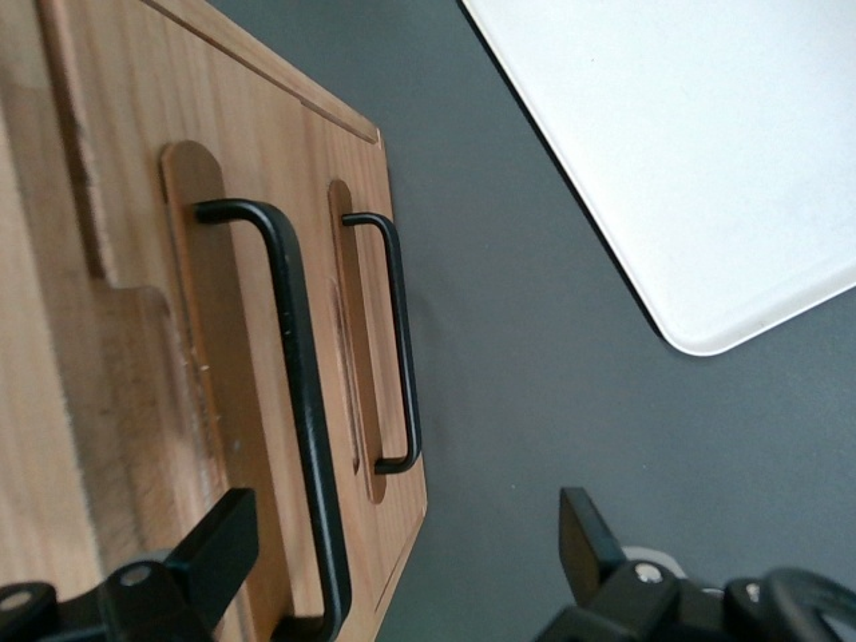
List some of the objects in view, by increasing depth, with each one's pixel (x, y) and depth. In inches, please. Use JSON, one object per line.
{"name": "wooden cabinet", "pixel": [145, 379], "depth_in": 6.1}
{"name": "white tray", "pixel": [712, 146], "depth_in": 15.3}

